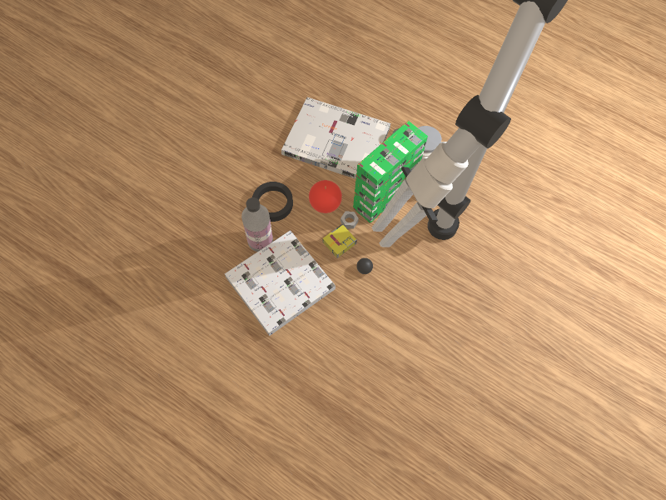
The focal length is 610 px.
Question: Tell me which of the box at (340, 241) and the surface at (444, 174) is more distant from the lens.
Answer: the box at (340, 241)

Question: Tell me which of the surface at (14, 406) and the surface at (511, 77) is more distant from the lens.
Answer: the surface at (14, 406)

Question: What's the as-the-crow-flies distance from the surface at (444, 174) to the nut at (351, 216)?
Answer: 0.57 meters

